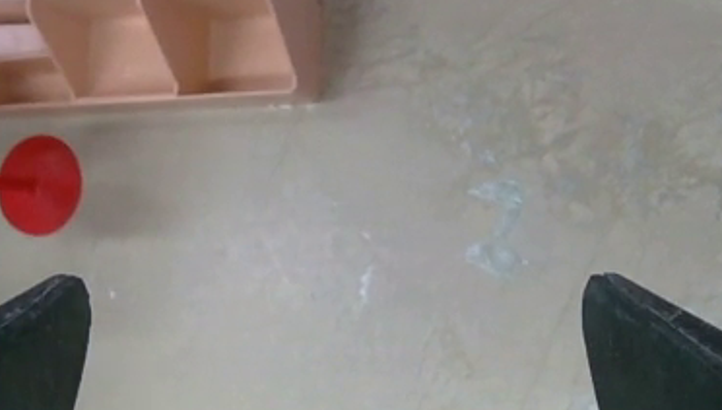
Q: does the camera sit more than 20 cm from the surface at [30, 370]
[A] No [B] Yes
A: [A] No
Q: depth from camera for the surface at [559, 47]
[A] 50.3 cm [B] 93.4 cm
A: [A] 50.3 cm
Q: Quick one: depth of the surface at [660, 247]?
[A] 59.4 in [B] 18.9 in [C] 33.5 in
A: [B] 18.9 in
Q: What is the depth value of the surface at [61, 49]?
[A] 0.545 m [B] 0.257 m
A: [A] 0.545 m
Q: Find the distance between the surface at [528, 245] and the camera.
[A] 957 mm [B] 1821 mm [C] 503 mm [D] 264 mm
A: [C] 503 mm
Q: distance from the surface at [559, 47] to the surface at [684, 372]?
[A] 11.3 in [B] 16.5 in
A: [B] 16.5 in
